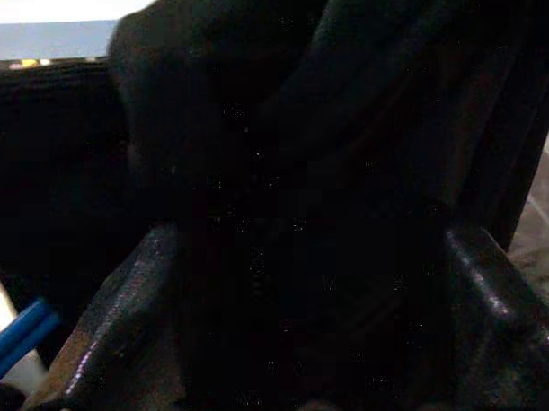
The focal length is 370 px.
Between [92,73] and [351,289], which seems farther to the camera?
[351,289]

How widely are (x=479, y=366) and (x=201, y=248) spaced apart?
5.5 cm

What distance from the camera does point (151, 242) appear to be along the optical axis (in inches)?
2.60

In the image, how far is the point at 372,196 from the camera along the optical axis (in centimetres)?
8.7

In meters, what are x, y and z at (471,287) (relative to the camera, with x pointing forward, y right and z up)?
(0.062, 0.034, -0.014)

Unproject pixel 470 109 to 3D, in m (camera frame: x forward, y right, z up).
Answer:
(0.085, 0.047, 0.023)

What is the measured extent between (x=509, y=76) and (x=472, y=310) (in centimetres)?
5.9

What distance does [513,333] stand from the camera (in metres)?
0.055

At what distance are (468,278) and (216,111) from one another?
0.054m

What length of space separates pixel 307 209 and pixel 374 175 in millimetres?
18

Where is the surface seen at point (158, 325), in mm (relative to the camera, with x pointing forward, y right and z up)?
(61, -20, -20)

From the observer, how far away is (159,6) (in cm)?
6.6

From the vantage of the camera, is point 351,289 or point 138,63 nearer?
point 138,63

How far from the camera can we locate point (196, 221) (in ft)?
0.245

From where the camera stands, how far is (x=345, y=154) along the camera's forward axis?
7.9 cm

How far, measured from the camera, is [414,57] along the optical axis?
6.9cm

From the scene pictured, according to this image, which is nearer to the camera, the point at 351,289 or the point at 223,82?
the point at 223,82

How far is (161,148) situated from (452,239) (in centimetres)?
5.9

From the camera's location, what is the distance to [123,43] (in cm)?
6.5

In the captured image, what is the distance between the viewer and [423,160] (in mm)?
87

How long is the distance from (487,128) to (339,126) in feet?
0.159
